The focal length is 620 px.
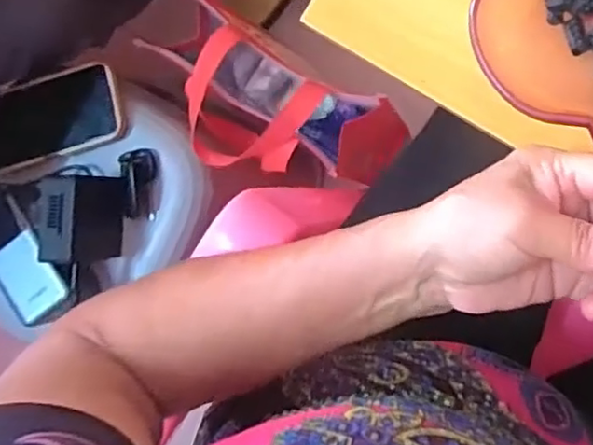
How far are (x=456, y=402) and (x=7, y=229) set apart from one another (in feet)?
1.472

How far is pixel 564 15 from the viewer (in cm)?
32.9

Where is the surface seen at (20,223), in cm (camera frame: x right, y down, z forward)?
(-24.5, -0.5, 63.3)

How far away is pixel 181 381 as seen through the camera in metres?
0.346

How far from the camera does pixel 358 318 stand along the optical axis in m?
0.328

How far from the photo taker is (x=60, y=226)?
58.4 cm

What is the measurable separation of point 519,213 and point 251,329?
147 millimetres

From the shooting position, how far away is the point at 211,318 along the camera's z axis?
335 millimetres

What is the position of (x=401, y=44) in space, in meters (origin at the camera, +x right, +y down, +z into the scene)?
(0.075, -0.127, 0.424)

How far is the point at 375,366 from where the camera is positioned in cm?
40.4

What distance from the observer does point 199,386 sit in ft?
1.142

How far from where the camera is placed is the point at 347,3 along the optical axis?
39.9 cm

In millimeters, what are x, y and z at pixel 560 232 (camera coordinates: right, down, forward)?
(118, 5, 264)

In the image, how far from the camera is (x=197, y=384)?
346 mm

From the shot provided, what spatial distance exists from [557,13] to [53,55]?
0.591 metres
